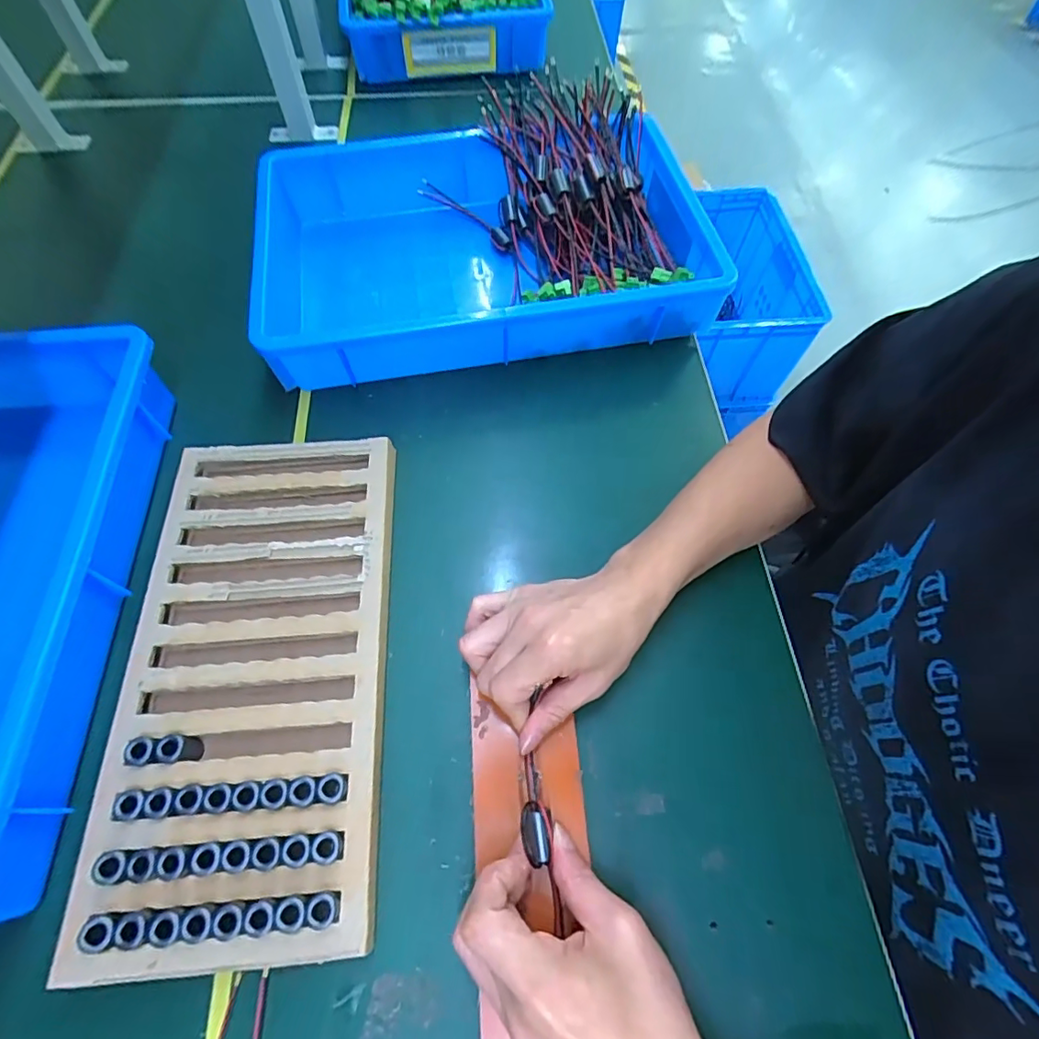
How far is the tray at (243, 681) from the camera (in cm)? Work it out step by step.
Edge pixels: (229, 447), (208, 976)
Real span ≈ 38.9 cm
Span in the image = √((229 - 208)² + (976 - 447)²) = 529 px
Focal length ≈ 530 px
Depth = focal length · real span / span in the image = 530 · 38.9 / 529 = 39.0 cm
